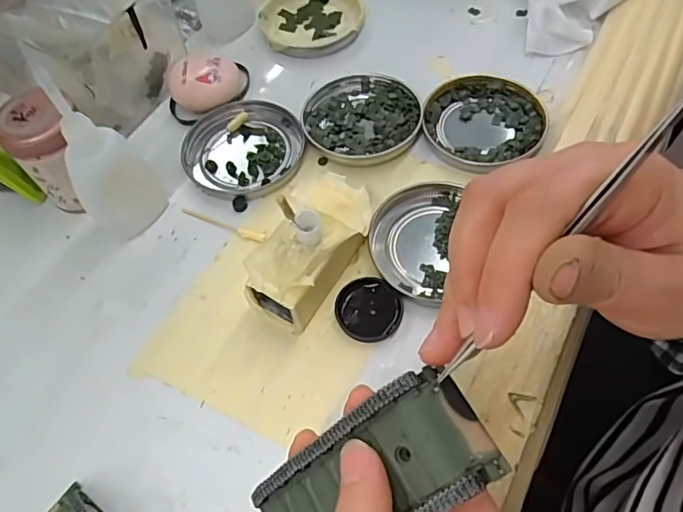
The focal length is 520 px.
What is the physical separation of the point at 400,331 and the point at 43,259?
22.0 centimetres

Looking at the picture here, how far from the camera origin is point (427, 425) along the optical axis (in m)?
0.175

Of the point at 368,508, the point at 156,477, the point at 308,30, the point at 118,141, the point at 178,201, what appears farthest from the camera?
the point at 308,30

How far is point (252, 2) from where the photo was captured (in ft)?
1.362

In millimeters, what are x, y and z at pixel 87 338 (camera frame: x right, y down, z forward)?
(-141, 46, 291)

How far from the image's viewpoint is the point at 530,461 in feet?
0.798

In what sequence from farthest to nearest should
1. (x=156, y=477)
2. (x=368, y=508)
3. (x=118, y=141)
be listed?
1. (x=118, y=141)
2. (x=156, y=477)
3. (x=368, y=508)

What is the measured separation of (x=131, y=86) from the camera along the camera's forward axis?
36.2 centimetres

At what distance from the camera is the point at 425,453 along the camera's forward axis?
0.571 feet

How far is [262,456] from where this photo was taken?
0.834ft

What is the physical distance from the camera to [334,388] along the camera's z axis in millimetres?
268

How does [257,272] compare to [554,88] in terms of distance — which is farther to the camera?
[554,88]

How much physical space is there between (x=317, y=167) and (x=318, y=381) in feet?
0.464

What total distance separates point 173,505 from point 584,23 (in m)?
0.422

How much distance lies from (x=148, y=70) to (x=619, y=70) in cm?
32.6

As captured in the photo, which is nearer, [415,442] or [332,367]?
[415,442]

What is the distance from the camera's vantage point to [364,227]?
274 millimetres

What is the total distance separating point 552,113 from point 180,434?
0.302m

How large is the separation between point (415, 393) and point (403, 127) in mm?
210

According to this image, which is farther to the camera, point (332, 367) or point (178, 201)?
point (178, 201)

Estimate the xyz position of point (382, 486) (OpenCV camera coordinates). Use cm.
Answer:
(1.4, 7.6, 17.2)

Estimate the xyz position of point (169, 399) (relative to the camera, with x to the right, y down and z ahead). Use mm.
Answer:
(-89, 74, 270)

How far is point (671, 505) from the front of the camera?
248mm
